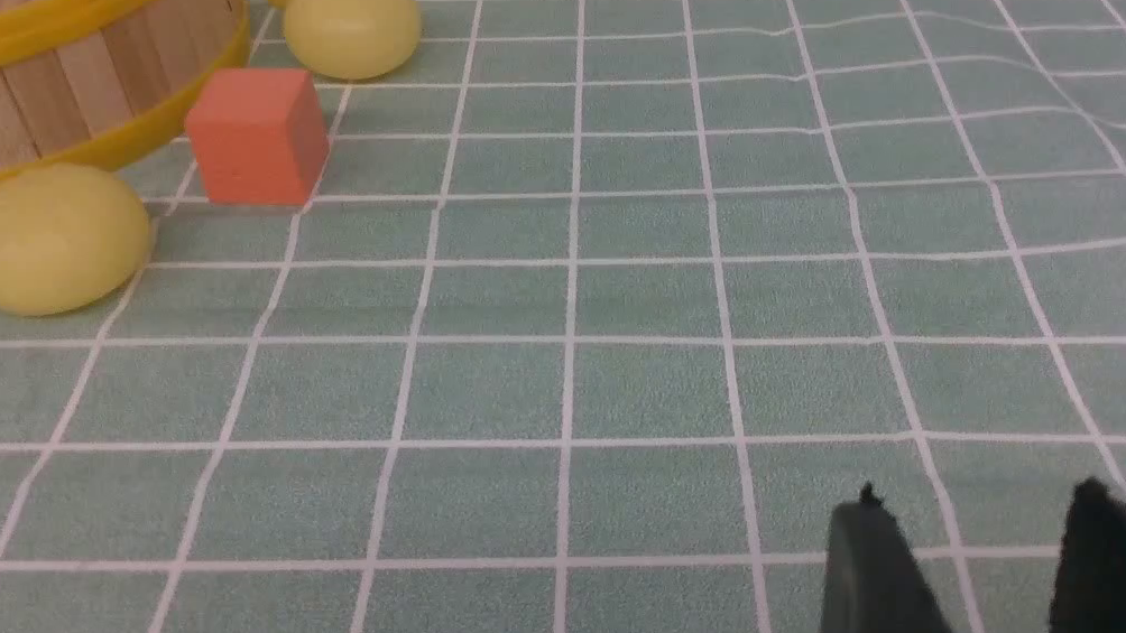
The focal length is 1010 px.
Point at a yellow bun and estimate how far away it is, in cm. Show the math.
Location: (54, 238)
Opposite edges: (22, 172), (85, 306)
Apparent size = √((85 − 22)² + (306 − 172)²) = 148 px
Physical size ≈ 4.7 cm
Distance from the camera = focal length × physical size ÷ apparent size = 1010 × 4.7 ÷ 148 = 32.1 cm
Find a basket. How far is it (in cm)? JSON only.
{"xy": [6, 56], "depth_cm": 34.6}
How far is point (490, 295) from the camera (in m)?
0.32
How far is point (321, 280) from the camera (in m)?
0.34
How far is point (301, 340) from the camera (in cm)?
31.8
